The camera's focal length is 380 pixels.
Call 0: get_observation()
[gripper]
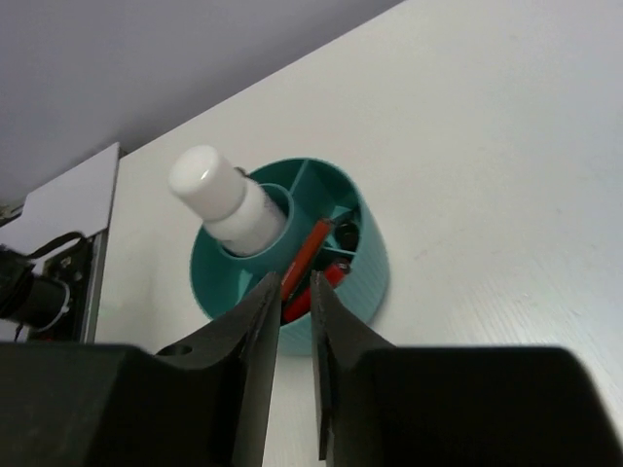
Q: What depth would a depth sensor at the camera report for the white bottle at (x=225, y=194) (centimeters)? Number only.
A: 21.6
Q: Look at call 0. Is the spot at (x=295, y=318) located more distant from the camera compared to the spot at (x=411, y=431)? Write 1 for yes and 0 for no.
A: 1
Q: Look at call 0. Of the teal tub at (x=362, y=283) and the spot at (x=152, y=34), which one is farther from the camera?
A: spot at (x=152, y=34)
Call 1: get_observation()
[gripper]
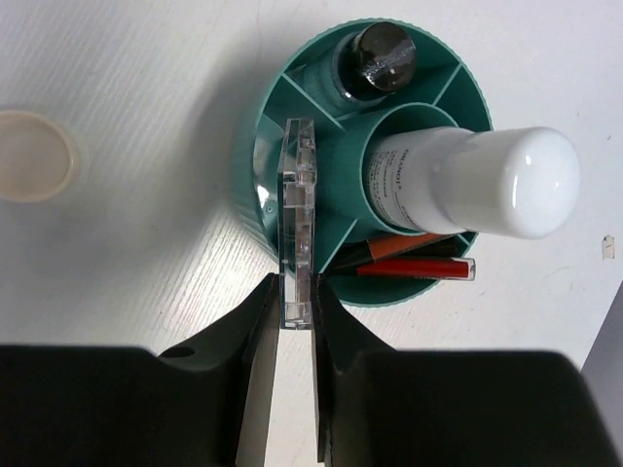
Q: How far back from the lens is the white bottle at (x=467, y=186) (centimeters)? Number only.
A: 12.4
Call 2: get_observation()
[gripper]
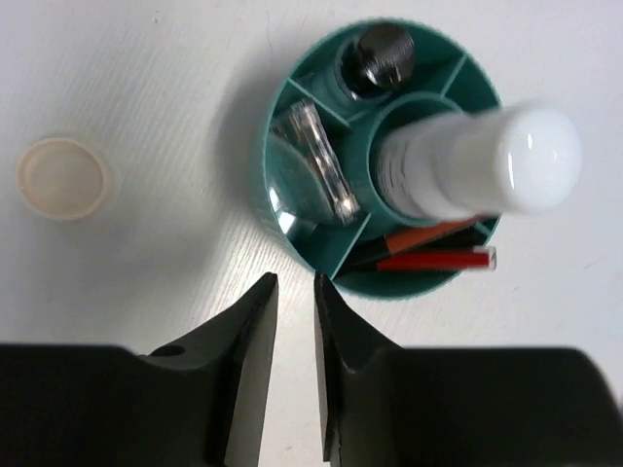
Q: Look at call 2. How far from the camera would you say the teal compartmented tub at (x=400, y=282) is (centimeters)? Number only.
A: 22.9
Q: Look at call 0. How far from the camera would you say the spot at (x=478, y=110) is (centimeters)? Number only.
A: 38.2
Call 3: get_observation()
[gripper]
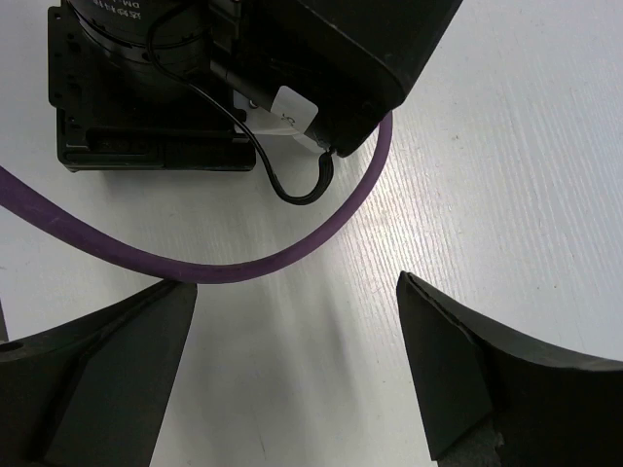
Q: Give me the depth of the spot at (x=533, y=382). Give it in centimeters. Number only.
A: 6.1
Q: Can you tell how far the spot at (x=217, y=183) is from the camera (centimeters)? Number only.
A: 26.8
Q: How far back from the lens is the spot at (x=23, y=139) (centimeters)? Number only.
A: 27.4
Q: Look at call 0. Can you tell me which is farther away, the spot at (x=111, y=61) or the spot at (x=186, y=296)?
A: spot at (x=111, y=61)
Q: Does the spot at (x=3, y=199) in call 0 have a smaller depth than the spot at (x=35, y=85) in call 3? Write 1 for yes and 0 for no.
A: 0
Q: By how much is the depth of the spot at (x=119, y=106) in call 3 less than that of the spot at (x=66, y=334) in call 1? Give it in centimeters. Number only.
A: 5.7
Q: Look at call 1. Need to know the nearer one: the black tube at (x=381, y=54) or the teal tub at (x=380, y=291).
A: black tube
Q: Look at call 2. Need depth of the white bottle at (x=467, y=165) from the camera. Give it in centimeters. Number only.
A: 12.5
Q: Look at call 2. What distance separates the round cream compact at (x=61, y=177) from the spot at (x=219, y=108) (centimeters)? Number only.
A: 10.9
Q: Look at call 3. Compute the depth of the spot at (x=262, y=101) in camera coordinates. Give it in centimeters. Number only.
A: 12.5
